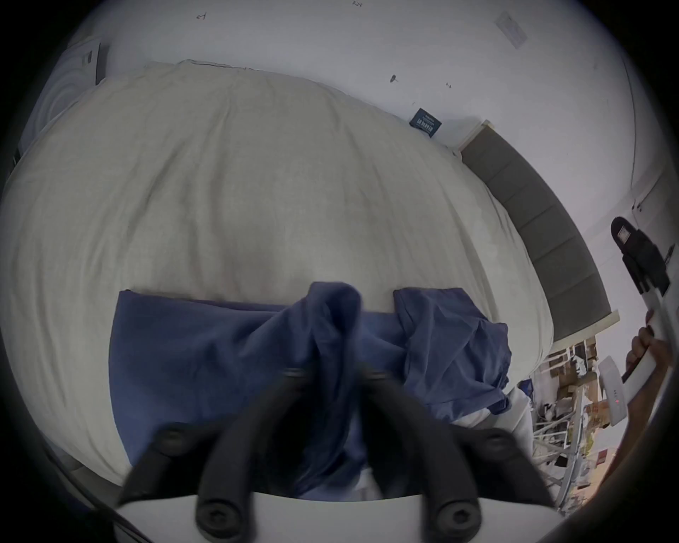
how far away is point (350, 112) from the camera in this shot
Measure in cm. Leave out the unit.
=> 48.0
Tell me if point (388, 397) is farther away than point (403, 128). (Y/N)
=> N
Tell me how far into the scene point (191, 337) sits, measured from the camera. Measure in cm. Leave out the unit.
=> 10.4
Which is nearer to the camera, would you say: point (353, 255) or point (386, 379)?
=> point (386, 379)
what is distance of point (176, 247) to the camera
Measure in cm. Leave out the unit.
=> 13.7
